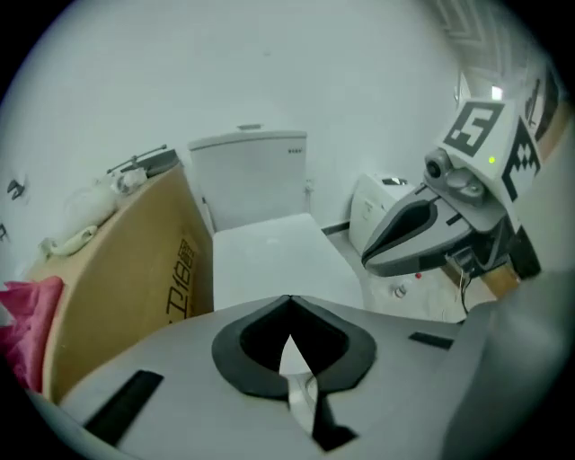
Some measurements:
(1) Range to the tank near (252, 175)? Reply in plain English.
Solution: Along the camera's viewing axis, the tank near (252, 175) is 39.1 cm out.
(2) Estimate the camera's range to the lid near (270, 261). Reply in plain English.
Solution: The range from the camera to the lid near (270, 261) is 35.1 cm.
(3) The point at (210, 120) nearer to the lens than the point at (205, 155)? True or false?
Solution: false
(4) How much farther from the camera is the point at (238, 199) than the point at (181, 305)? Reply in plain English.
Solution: From the camera, the point at (238, 199) is more distant than the point at (181, 305) by 15.8 cm.
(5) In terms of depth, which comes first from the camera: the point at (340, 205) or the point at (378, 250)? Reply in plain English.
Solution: Of the point at (340, 205) and the point at (378, 250), the shallower in depth is the point at (378, 250).
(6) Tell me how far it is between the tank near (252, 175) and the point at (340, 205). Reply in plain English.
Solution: The point at (340, 205) lies at a distance from the tank near (252, 175) of about 66.9 cm.
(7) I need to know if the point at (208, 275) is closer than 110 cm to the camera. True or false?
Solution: true
